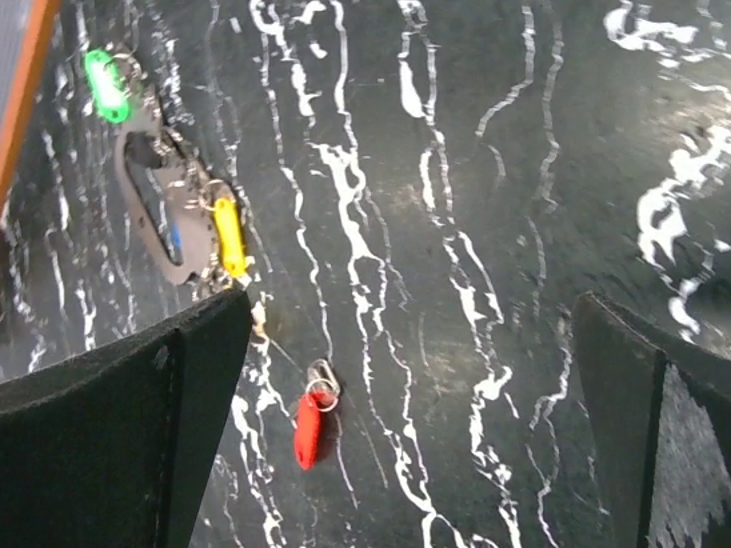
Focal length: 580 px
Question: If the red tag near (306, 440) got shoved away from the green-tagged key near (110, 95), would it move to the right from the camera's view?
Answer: yes

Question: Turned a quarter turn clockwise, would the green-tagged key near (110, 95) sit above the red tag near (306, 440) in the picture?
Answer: yes

